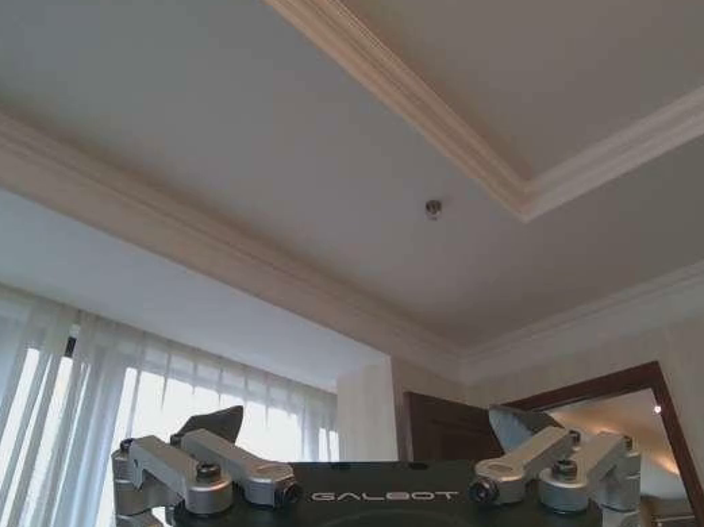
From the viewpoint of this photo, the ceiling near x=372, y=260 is 2.5 metres away.
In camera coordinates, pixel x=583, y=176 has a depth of 2.1 metres.
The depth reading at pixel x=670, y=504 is 2.4 metres.
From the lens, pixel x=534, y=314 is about 3.0 metres away.
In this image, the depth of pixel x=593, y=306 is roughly 2.9 metres.
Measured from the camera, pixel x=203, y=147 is 1.9 metres away.
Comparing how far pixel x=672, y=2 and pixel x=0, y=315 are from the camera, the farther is pixel x=0, y=315.
